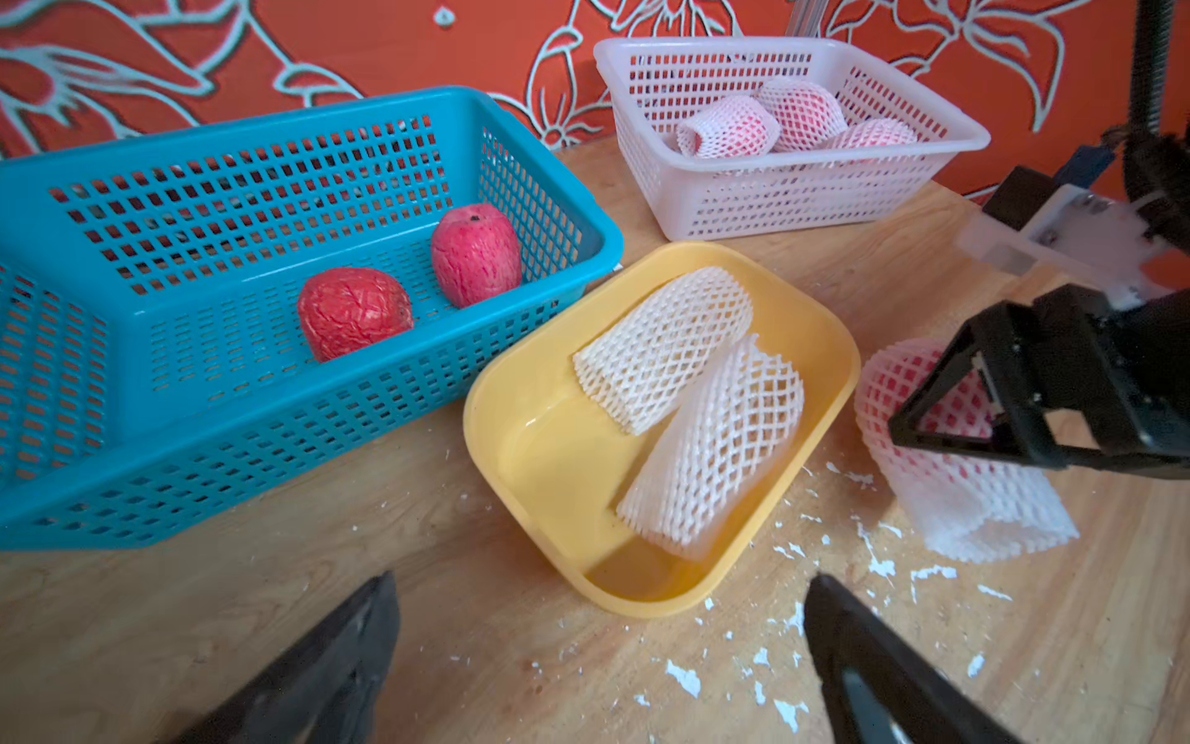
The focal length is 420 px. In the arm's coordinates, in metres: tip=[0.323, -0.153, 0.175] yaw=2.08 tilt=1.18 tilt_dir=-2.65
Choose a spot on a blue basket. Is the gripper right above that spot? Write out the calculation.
Blue basket: at (171, 401)
Spot straight below the gripper: (585, 676)
Error right in the image ≈ -0.289 m
Error up in the image ≈ 0.142 m
Image right, in the arm's axes = (cos(yaw), sin(yaw)) = (cos(2.08), sin(2.08)) = (-0.487, 0.873)
Image up, in the arm's axes = (-sin(yaw), cos(yaw)) = (-0.873, -0.487)
Move = error right * image right + error up * image up = -0.289 * (-0.487, 0.873) + 0.142 * (-0.873, -0.487) = (0.017, -0.321) m
Goal = tip + move = (0.323, -0.153) + (0.017, -0.321) = (0.340, -0.474) m
Distance to move = sqrt(0.017^2 + (-0.321)^2) = 0.321 m
Lined up (within 0.02 m)? 0.321 >= 0.02, so no
